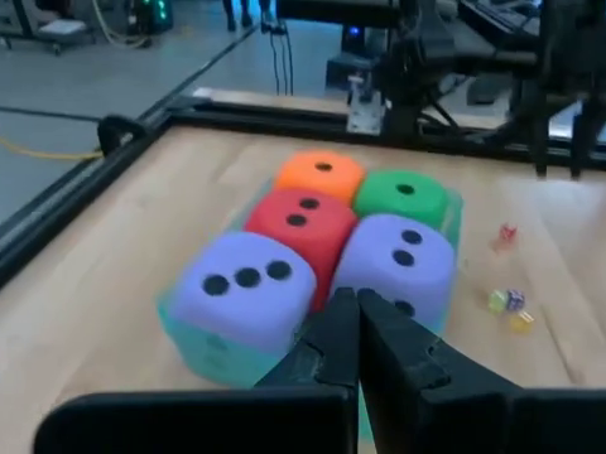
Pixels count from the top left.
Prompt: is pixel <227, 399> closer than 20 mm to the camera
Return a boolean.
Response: False

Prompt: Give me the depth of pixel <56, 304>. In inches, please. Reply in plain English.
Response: The camera sees pixel <56, 304> at a depth of 14.2 in.

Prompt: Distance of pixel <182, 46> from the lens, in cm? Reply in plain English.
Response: From the lens, pixel <182, 46> is about 418.6 cm away.

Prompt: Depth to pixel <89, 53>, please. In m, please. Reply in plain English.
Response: In this image, the depth of pixel <89, 53> is roughly 3.856 m.

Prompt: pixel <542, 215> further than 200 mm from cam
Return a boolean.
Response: True

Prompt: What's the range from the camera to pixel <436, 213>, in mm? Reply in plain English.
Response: Measured from the camera, pixel <436, 213> is 341 mm away.

